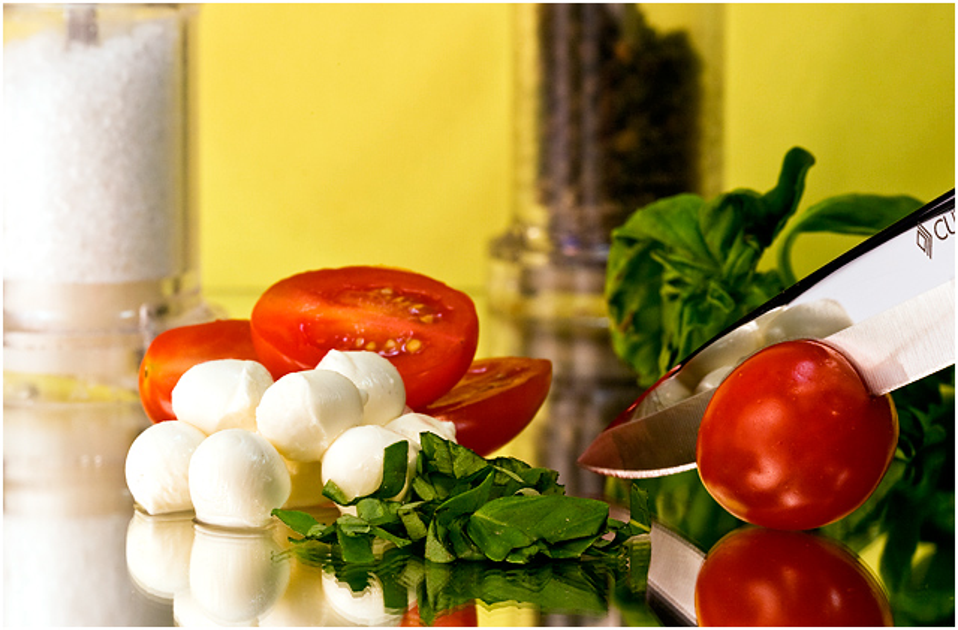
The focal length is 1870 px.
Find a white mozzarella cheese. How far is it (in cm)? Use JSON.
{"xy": [309, 412], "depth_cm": 43.2}
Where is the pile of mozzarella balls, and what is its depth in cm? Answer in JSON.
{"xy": [273, 437], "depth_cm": 43.6}
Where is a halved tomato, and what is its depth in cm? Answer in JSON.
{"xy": [368, 323], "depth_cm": 50.4}
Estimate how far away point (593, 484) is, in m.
0.486
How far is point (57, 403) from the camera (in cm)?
57.4
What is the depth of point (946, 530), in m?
0.452
